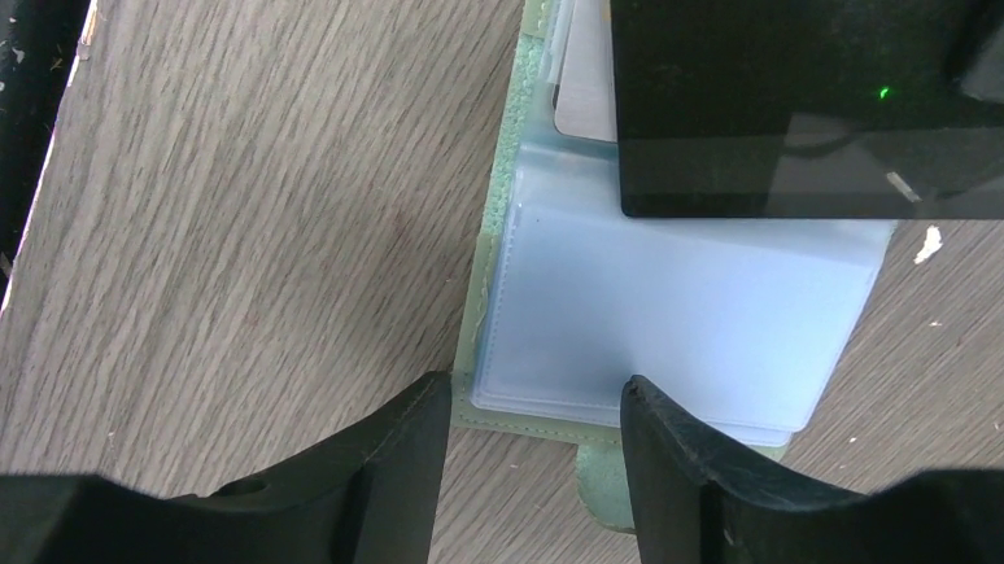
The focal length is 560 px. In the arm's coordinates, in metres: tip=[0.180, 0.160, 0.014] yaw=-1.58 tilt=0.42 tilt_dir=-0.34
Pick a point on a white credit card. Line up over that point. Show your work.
White credit card: at (585, 90)
Where the gripper would land: (531, 385)
Error right in the picture ~ 0.012 m
Error up in the picture ~ 0.073 m
Picture right, in the arm's axes = (cos(yaw), sin(yaw)) = (cos(-1.58), sin(-1.58)) = (-0.009, -1.000)
Picture up, in the arm's axes = (-sin(yaw), cos(yaw)) = (1.000, -0.009)
Move = error right * picture right + error up * picture up = 0.012 * (-0.009, -1.000) + 0.073 * (1.000, -0.009) = (0.073, -0.013) m
Goal = tip + move = (0.180, 0.160) + (0.073, -0.013) = (0.253, 0.147) m
Length of the move = sqrt(0.073**2 + (-0.013)**2) = 0.074 m
Already lined up (within 0.02 m)? 0.074 >= 0.02, so no
